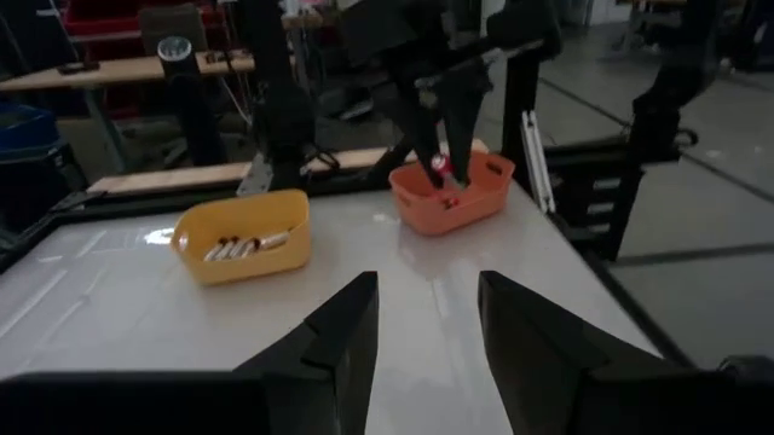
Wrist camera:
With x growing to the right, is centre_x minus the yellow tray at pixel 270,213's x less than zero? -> no
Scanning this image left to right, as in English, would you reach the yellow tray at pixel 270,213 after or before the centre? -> before
